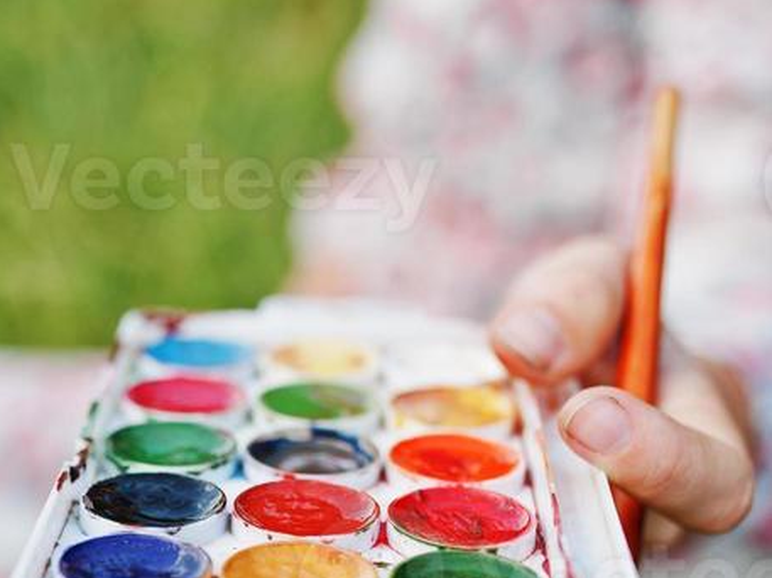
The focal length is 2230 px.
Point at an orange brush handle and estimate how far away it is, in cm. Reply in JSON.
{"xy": [646, 291], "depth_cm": 34.7}
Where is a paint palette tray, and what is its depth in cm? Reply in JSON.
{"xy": [326, 551], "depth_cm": 32.2}
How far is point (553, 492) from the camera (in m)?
0.328
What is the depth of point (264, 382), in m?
0.367
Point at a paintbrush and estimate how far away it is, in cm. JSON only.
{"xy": [629, 514], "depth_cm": 35.2}
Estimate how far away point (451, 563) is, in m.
0.318
